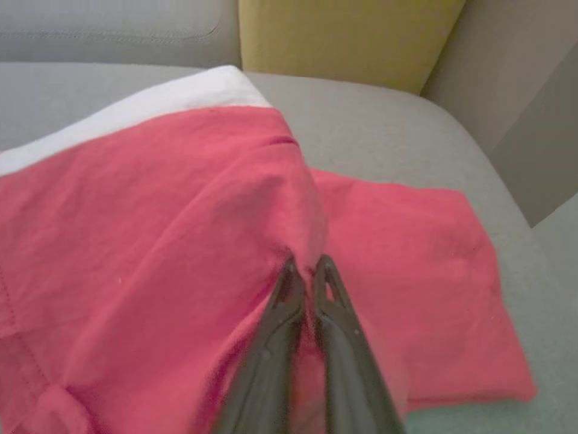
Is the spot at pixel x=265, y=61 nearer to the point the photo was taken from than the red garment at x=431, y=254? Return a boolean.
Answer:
False
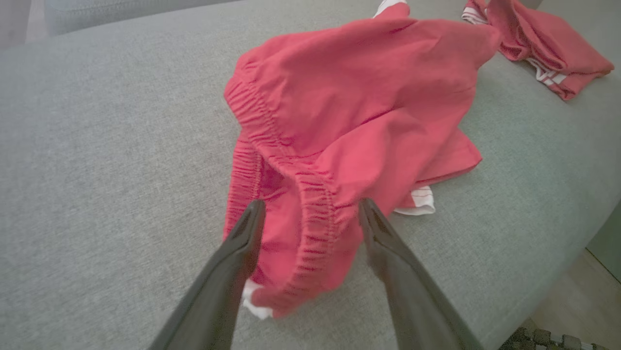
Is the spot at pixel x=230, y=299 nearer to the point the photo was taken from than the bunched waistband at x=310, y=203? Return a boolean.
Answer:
True
